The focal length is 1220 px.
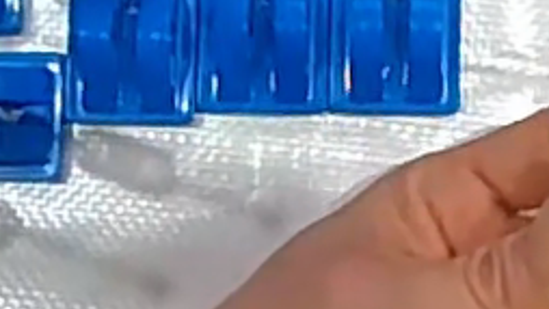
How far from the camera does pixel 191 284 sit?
32.4 centimetres

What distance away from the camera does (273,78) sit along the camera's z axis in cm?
31.9

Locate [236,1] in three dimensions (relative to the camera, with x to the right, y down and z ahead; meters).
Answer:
(-0.010, -0.040, 0.320)

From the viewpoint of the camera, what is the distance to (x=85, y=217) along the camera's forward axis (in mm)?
327

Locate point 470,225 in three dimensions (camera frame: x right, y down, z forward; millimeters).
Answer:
(44, 16, 276)

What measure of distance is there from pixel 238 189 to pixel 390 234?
0.058m

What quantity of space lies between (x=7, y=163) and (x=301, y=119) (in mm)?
77

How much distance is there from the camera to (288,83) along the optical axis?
12.54 inches

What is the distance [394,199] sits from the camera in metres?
0.283

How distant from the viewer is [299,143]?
0.323m

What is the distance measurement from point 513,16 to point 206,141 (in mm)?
88

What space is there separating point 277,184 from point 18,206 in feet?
0.226

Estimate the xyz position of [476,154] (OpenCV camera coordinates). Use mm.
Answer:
(46, 0, 279)

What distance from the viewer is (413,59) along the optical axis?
31.4cm

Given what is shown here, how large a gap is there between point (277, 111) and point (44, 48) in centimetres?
6.7

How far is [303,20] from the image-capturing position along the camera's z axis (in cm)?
31.7

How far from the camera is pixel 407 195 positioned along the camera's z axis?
282 mm

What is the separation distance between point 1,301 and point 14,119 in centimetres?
4.8
